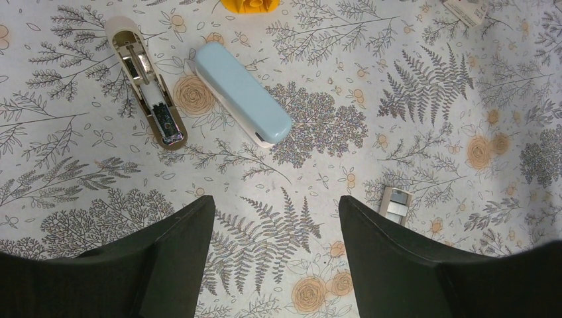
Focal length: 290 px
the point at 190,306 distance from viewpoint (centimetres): 11.1
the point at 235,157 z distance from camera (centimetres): 28.4
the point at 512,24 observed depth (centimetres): 39.9
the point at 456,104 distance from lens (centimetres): 36.8
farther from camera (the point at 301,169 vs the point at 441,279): point at 301,169
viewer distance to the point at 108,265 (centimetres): 5.8
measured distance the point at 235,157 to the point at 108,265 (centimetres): 22.8
